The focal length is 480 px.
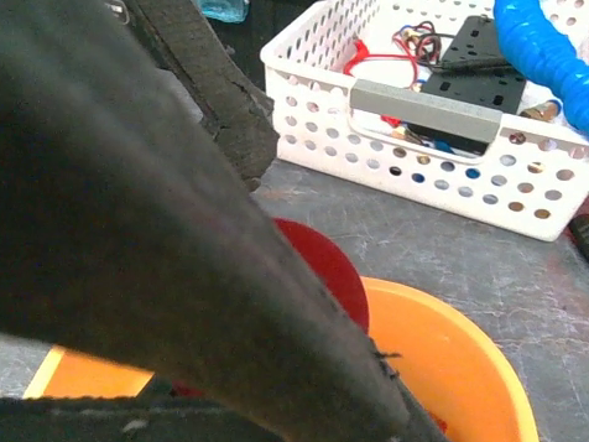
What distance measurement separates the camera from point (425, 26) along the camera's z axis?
480 millimetres

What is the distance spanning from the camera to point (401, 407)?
2.66 inches

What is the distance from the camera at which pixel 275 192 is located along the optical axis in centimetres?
31.9

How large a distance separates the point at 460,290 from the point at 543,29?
15.0cm

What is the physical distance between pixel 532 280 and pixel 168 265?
27.7cm

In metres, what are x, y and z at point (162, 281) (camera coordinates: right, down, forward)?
(-0.012, 0.006, 0.044)

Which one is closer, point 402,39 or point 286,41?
point 286,41

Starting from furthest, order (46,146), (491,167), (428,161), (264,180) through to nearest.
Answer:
1. (264,180)
2. (428,161)
3. (491,167)
4. (46,146)

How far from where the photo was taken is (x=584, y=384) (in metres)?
0.236

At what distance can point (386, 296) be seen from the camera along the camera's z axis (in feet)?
0.618

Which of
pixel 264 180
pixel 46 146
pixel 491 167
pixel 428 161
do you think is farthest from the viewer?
pixel 264 180

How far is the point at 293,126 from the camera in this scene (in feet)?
1.018

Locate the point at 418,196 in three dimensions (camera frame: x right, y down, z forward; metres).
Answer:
(0.078, -0.016, 0.311)

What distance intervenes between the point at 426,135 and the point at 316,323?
0.248 metres

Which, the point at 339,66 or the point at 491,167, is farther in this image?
the point at 339,66

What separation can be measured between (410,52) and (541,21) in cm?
19.2

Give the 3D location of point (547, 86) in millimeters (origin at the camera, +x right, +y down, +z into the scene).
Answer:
(129, -69, 253)

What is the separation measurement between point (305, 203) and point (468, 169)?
0.327 feet

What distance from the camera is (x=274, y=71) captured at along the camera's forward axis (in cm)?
28.6

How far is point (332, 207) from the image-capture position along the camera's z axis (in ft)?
1.025

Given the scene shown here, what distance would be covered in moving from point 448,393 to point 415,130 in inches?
6.10

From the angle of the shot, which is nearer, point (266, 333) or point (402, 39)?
point (266, 333)

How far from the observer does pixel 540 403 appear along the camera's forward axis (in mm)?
228
